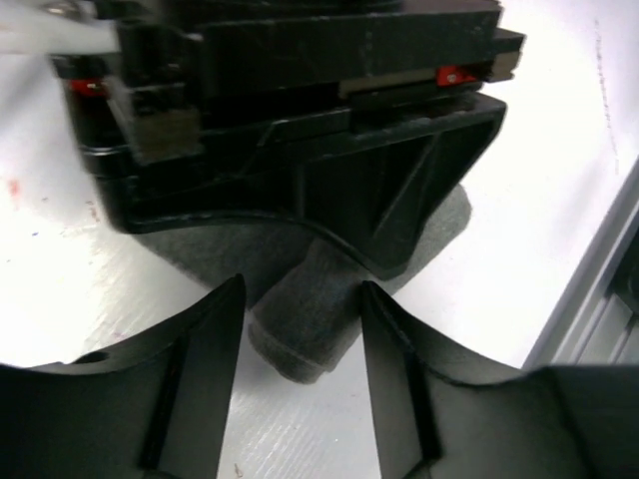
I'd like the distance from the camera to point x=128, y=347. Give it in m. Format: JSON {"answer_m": 0.083}
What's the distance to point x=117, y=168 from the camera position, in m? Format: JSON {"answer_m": 0.061}
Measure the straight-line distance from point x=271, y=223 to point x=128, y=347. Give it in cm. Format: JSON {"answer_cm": 4.1}
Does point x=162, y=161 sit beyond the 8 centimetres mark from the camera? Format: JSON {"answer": false}
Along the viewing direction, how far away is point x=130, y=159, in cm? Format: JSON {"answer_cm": 6.1}
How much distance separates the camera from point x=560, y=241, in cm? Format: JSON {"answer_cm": 23.5}
